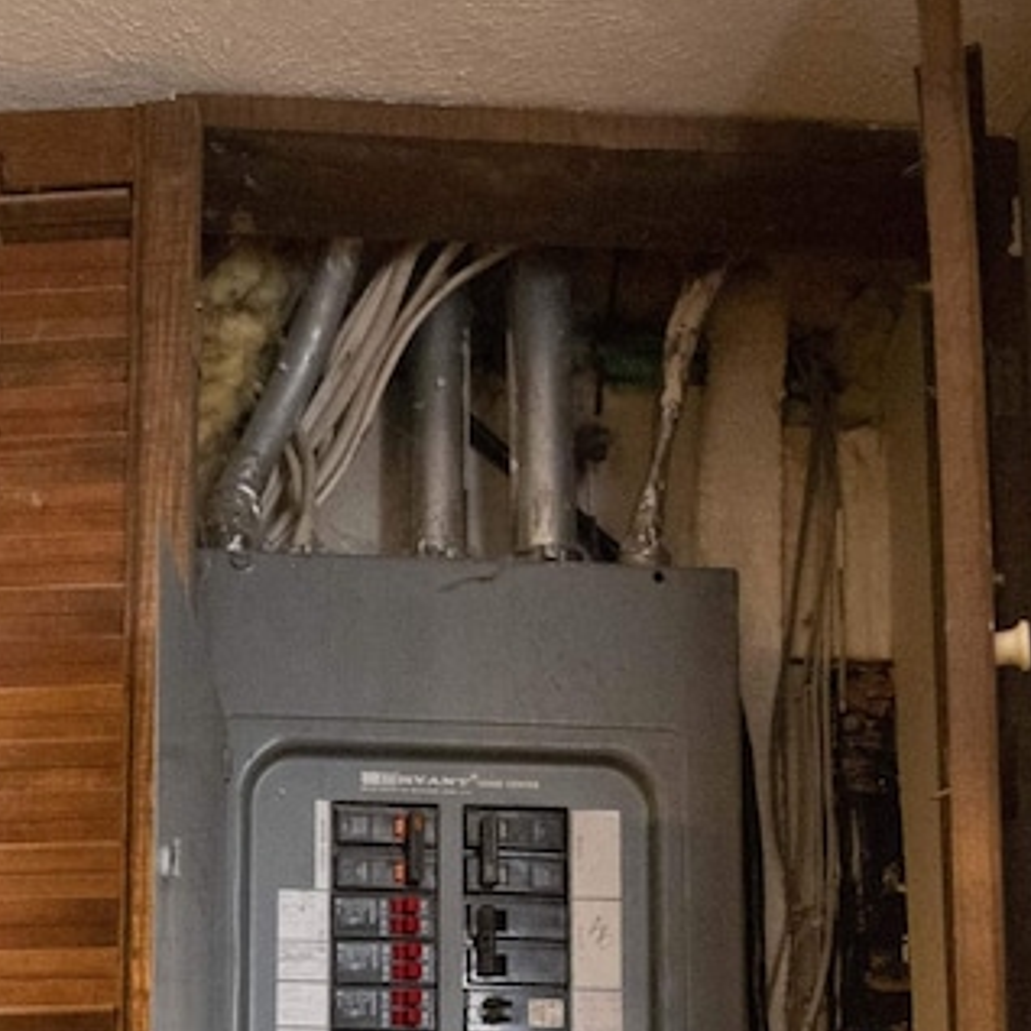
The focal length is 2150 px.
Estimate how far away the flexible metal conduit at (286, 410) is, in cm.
163.1
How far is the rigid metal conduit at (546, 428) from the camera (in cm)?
167.8
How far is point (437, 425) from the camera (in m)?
1.69
